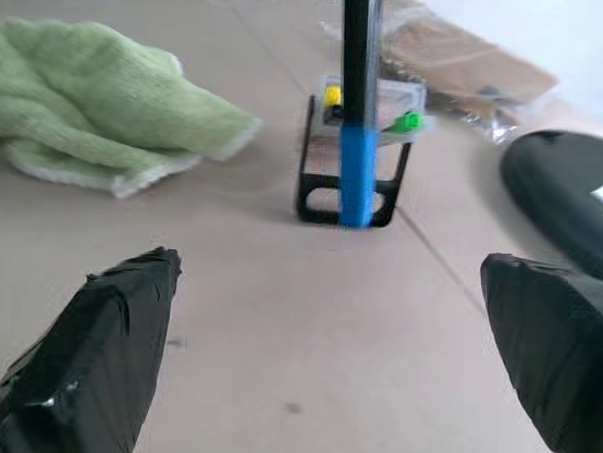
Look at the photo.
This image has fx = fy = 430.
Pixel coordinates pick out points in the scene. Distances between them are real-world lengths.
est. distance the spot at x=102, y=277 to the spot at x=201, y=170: 26 cm
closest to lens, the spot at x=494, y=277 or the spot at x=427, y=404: the spot at x=494, y=277
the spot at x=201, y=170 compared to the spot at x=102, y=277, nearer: the spot at x=102, y=277
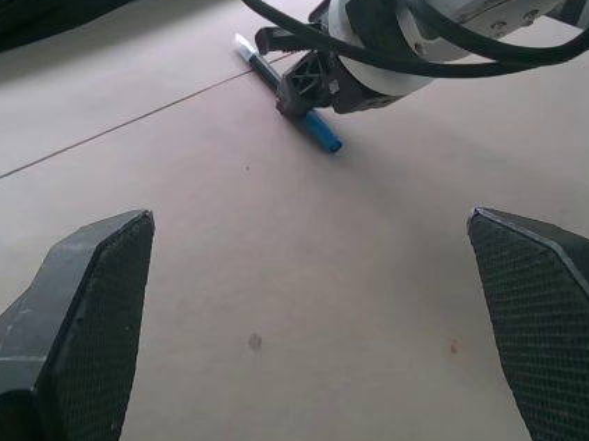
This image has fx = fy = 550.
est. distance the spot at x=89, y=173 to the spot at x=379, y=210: 15 cm
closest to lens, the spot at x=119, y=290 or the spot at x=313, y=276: the spot at x=119, y=290
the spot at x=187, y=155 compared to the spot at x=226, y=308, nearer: the spot at x=226, y=308
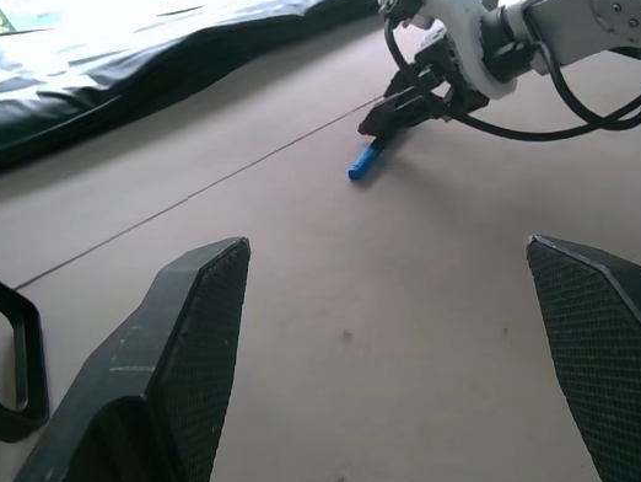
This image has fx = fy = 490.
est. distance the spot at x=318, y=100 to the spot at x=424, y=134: 11 cm
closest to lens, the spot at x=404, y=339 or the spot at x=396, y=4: the spot at x=404, y=339
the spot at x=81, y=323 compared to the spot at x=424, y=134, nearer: the spot at x=81, y=323
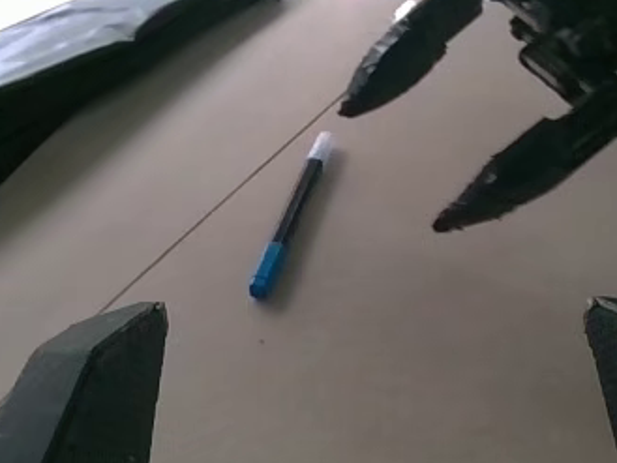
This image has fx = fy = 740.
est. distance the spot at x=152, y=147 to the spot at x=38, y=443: 41 cm
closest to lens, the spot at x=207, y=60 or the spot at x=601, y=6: the spot at x=601, y=6
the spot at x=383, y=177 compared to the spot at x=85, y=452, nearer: the spot at x=85, y=452
